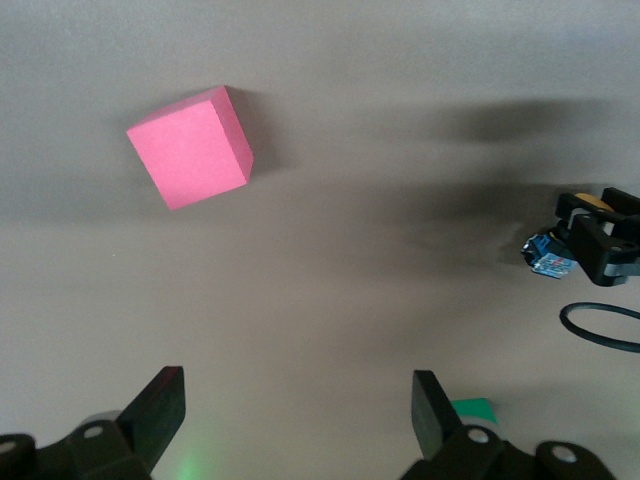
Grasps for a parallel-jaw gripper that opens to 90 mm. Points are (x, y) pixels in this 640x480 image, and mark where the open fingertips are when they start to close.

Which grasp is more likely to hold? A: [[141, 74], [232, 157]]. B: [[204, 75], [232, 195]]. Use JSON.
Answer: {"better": "B", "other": "finger_hits_object"}

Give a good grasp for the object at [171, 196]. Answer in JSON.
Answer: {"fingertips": [[137, 116], [257, 171]]}

